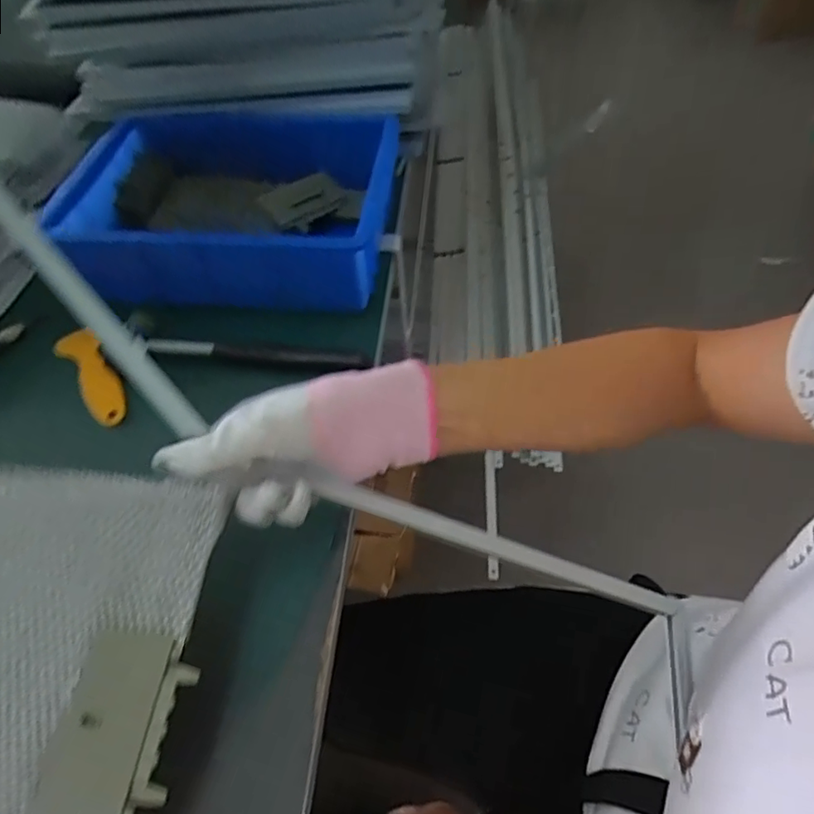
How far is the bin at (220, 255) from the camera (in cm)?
57.2
